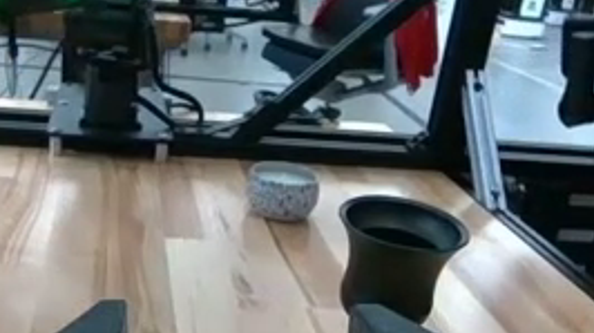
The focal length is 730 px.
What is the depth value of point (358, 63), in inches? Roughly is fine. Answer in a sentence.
Relative to the camera, point (358, 63) sits at a depth of 31 in.
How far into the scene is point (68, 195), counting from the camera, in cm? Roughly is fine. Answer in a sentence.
In camera coordinates, point (68, 195) has a depth of 62 cm.
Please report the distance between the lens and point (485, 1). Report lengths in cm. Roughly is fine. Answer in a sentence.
Point (485, 1) has a depth from the camera of 78 cm.
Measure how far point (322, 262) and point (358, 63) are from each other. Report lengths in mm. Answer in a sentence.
Going straight from point (322, 262) to point (358, 63) covers 294 mm.
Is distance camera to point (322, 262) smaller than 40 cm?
no
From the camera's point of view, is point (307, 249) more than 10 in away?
yes
